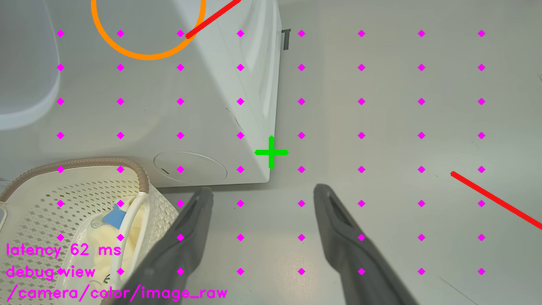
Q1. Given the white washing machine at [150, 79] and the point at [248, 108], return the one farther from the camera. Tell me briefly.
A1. That would be the point at [248, 108].

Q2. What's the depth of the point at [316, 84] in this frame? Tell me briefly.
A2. Close to 51.4 cm.

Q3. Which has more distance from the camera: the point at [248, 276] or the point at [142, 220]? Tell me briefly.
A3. The more distant is the point at [248, 276].

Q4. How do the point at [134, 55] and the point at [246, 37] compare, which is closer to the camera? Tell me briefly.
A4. Should be the point at [134, 55].

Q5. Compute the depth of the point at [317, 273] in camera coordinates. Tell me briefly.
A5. 33.5 cm or so.

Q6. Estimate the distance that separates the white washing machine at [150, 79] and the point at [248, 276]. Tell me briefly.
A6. My estimate is 28.6 cm.

